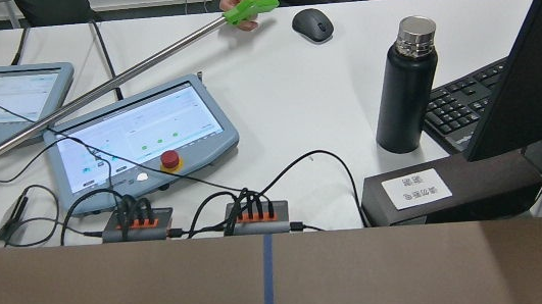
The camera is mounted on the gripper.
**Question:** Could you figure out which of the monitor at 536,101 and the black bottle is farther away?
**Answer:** The black bottle.

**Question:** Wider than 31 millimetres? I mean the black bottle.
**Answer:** Yes.

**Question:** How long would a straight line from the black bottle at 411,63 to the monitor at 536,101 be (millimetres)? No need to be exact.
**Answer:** 172 millimetres.

